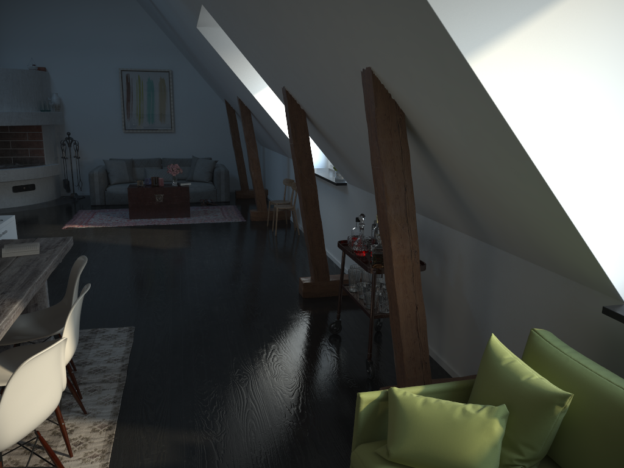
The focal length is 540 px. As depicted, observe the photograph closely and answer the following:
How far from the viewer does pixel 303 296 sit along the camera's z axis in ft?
16.1

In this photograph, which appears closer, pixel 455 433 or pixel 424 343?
pixel 455 433

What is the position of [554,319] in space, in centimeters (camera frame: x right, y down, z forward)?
(113, 40, 252)

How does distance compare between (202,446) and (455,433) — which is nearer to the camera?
(455,433)

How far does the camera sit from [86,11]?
32.5 feet

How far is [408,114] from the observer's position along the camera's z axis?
254 centimetres

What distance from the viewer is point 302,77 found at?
147 inches

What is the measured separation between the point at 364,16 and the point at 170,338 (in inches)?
111

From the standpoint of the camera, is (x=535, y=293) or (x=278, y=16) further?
(x=278, y=16)

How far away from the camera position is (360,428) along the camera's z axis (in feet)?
6.87

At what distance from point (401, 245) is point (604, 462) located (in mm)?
1307

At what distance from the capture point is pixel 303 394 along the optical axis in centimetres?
326

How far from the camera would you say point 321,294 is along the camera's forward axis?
4956 millimetres

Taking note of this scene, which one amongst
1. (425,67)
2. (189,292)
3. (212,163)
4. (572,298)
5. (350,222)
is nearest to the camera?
(425,67)

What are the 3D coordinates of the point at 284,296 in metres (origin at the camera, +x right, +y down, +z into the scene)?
(-0.25, 0.57, 4.97)

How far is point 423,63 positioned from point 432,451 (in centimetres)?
139

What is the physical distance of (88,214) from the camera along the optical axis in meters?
8.70

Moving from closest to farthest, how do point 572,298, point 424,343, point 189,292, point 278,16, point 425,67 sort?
point 425,67 → point 572,298 → point 424,343 → point 278,16 → point 189,292

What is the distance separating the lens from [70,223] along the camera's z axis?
798cm

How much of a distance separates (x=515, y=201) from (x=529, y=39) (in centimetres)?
71

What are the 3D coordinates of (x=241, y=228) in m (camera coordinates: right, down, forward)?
(-1.02, -0.07, 7.77)

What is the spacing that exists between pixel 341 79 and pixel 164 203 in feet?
19.5

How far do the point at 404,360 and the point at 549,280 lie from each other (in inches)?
33.3
